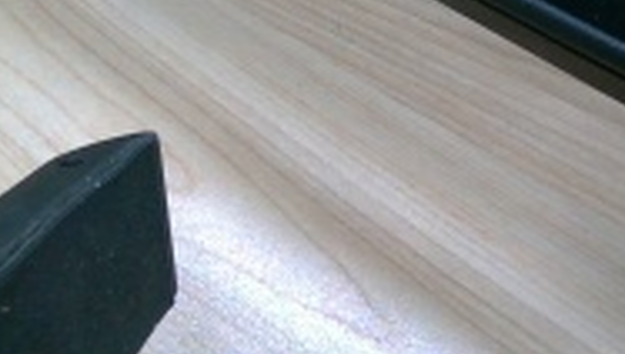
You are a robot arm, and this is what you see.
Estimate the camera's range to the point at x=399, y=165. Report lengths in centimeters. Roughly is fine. around 16 cm
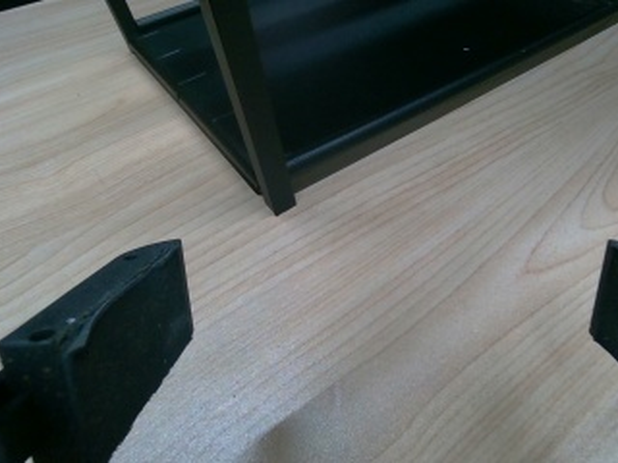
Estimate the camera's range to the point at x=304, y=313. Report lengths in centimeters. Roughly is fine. around 18 cm
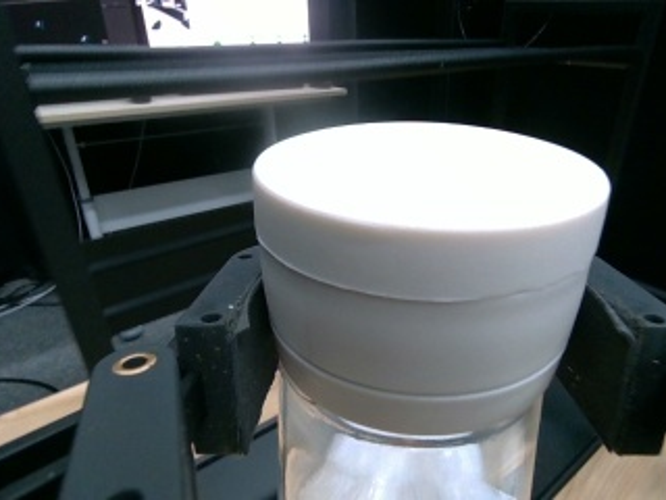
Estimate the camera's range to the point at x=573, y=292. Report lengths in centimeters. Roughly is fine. around 7 cm
